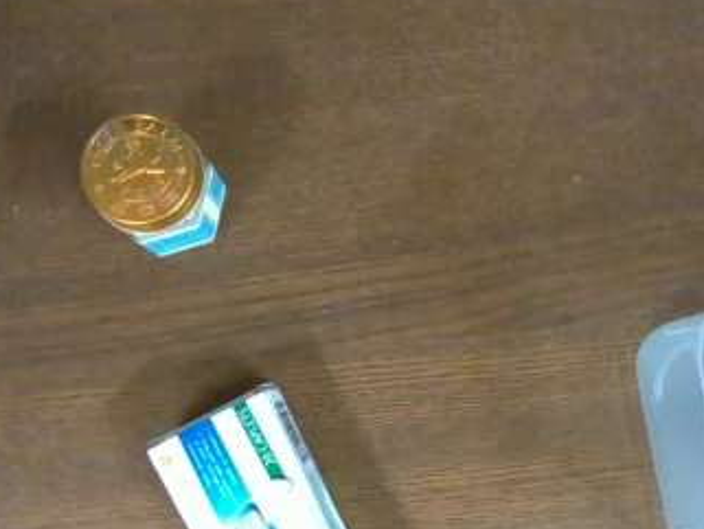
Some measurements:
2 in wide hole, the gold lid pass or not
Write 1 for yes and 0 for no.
1
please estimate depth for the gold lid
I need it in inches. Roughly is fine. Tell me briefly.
The depth of the gold lid is 9 in.
